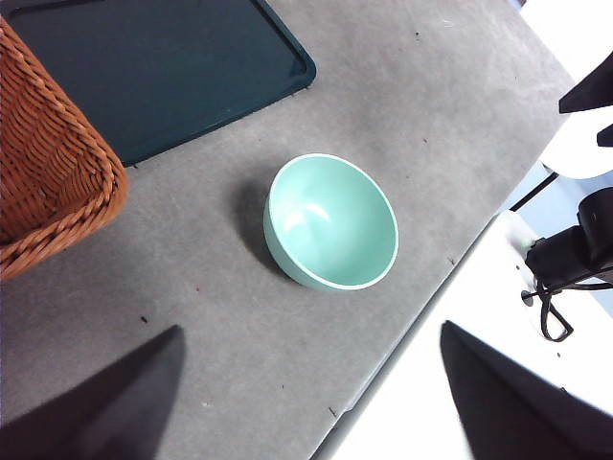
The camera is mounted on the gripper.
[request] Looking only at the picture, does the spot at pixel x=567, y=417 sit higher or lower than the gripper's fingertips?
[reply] Lower
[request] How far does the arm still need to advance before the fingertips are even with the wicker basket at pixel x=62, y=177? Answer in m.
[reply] Around 0.175 m
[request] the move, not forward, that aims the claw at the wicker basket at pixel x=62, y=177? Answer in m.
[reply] Left by 0.165 m / up by 0.003 m
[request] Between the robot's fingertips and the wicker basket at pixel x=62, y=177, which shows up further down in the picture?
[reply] The robot's fingertips
